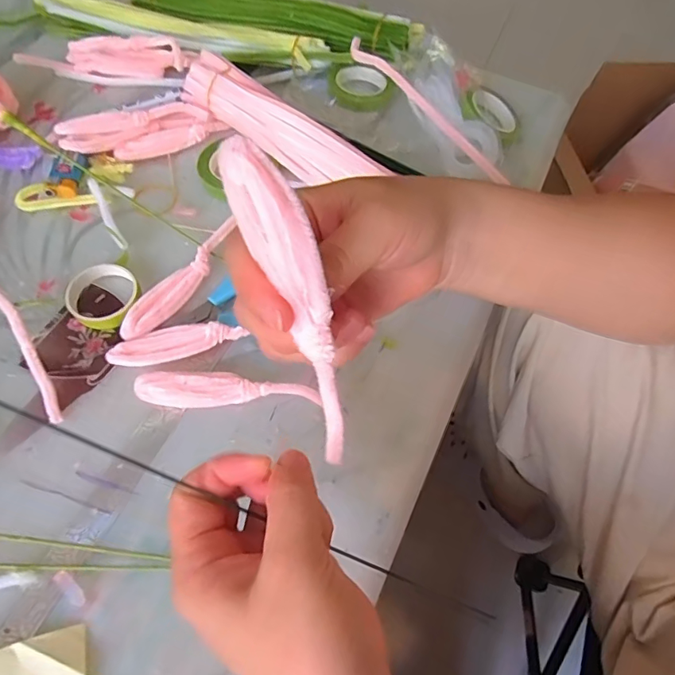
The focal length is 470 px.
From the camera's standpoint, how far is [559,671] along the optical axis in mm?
514

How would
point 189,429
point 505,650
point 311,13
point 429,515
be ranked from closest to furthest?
point 189,429 → point 311,13 → point 505,650 → point 429,515

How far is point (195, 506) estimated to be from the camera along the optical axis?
7.75 inches

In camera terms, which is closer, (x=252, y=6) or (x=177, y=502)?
(x=177, y=502)

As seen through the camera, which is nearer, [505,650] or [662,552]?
[662,552]

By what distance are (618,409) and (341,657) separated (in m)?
0.305

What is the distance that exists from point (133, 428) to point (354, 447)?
147 mm

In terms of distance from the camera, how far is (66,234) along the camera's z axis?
40.2 cm

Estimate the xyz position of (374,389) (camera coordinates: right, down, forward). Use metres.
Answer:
(0.027, 0.038, 0.331)

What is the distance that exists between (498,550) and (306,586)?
0.678 metres

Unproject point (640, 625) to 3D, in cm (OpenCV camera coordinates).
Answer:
(25.8, 24.6, 37.2)

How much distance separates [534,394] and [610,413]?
2.31 inches

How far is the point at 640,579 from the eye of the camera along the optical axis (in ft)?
1.259

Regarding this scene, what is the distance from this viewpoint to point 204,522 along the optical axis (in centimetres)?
19.4

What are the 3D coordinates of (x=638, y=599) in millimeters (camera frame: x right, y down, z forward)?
(260, 227, 380)

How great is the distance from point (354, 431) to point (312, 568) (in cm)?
14.9

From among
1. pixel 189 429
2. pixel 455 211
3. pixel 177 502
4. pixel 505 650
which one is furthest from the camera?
pixel 505 650

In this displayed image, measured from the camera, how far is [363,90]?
0.490m

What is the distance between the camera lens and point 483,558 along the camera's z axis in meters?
0.725

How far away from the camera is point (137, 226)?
395mm

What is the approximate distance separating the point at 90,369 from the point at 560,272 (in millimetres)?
313

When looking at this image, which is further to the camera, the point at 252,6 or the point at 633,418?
the point at 252,6

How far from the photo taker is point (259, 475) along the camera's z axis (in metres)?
0.203
